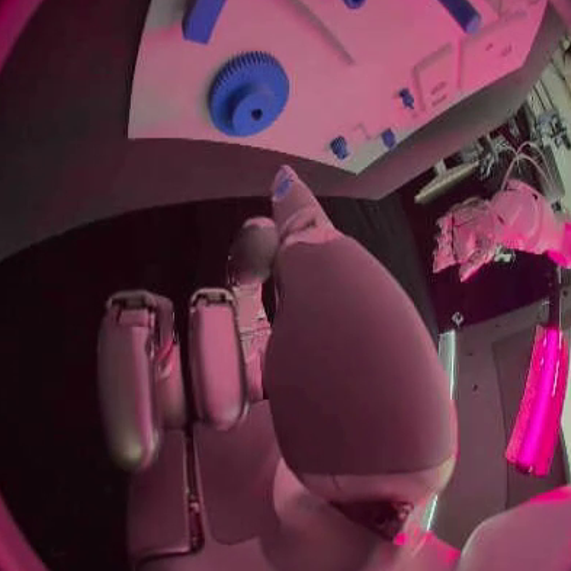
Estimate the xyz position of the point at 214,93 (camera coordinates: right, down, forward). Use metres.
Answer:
(-0.050, -0.105, 0.105)

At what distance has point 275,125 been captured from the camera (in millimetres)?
172

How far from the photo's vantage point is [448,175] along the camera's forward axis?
111.7cm

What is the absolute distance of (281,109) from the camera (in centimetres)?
13.5

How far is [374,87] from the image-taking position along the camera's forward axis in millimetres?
155

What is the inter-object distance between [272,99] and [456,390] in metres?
2.345

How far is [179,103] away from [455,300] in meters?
3.210

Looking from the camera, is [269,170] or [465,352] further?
[465,352]

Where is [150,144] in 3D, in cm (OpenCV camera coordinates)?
(-11.1, -9.2, 12.3)

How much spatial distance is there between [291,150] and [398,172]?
42.6 cm

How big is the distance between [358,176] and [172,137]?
15.54 inches

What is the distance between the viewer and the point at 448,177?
3.683ft

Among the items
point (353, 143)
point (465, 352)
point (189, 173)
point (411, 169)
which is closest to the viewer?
point (189, 173)

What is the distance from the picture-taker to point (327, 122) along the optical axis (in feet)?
0.633

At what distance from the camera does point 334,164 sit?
303 mm

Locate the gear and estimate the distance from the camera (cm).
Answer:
[250, 93], 10.8 cm

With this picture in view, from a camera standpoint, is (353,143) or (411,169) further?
(411,169)

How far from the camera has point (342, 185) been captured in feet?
1.401

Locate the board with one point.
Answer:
(387, 38)
